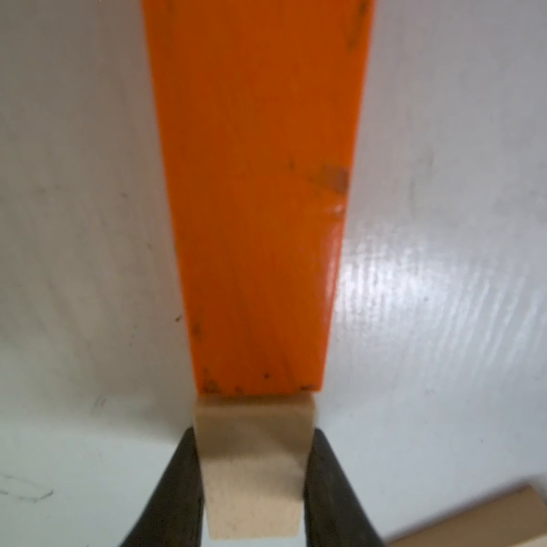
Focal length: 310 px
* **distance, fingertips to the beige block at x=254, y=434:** 0.027 metres.
